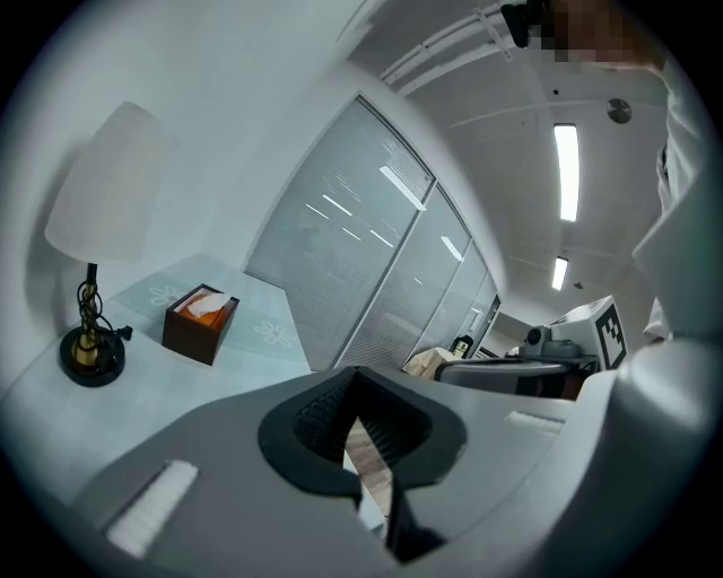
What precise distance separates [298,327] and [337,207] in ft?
3.126

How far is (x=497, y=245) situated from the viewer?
2.673 metres

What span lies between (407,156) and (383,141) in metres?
0.272

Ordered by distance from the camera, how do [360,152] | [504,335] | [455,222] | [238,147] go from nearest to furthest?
[238,147], [360,152], [455,222], [504,335]

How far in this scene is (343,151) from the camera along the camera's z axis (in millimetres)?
1030

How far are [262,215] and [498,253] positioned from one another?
379.6 cm

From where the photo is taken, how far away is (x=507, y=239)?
8.440ft

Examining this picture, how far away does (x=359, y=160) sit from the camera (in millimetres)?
1107

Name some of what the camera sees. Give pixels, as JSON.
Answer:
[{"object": "tissue box", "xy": [198, 326]}]

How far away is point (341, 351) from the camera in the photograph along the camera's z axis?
1.548 meters

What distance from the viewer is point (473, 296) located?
8.621ft

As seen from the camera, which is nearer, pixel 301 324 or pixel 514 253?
pixel 301 324

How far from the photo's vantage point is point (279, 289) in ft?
3.427

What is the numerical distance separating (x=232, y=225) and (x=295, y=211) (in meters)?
0.399

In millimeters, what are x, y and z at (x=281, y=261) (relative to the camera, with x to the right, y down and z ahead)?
(-526, -174, 1066)

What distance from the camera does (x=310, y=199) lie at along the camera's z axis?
1.034m

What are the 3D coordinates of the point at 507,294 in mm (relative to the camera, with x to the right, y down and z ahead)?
(3880, 177, 3696)
